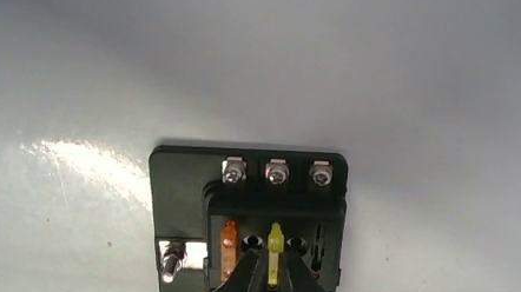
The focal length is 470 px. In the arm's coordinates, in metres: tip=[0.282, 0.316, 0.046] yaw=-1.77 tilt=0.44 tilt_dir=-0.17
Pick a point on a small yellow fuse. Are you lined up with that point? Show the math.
Small yellow fuse: pixel (275, 240)
Spot straight below the gripper: (264, 245)
Offset right in the picture ≈ 0.004 m
Offset up in the picture ≈ 0.002 m
Picture right, in the arm's axes = (cos(yaw), sin(yaw)) = (cos(-1.77), sin(-1.77)) = (-0.198, -0.980)
Picture up, in the arm's axes = (-sin(yaw), cos(yaw)) = (0.980, -0.198)
Move = offset right · picture right + offset up · picture up = 0.004 · (-0.198, -0.980) + 0.002 · (0.980, -0.198) = (0.001, -0.004) m
Target = tip + move = (0.282, 0.316) + (0.001, -0.004) = (0.283, 0.312) m
Distance to move = √(0.001² + (-0.004)²) = 0.004 m
Lined up (within 0.02 m)? 0.004 < 0.02, so yes
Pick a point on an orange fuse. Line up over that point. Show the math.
Orange fuse: pixel (228, 250)
Spot straight below the gripper: (264, 245)
Offset right in the picture ≈ -0.013 m
Offset up in the picture ≈ -0.004 m
Picture right, in the arm's axes = (cos(yaw), sin(yaw)) = (cos(-1.77), sin(-1.77)) = (-0.198, -0.980)
Picture up, in the arm's axes = (-sin(yaw), cos(yaw)) = (0.980, -0.198)
Move = offset right · picture right + offset up · picture up = -0.013 · (-0.198, -0.980) + (-0.004) · (0.980, -0.198) = (-0.001, 0.014) m
Target = tip + move = (0.282, 0.316) + (-0.001, 0.014) = (0.281, 0.330) m
Distance to move = √((-0.001)² + 0.014²) = 0.014 m
Lined up already (within 0.02 m)? 0.014 < 0.02, so yes
